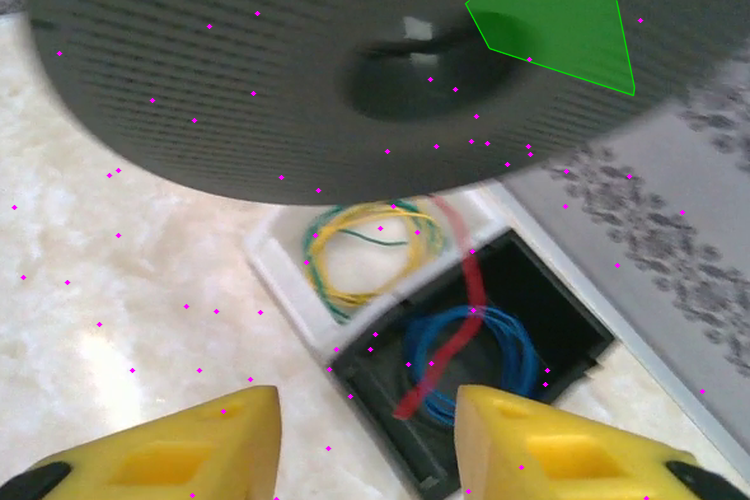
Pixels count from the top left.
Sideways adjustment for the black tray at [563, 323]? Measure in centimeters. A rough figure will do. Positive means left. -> -16
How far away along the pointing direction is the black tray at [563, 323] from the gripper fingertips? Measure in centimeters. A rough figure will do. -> 25
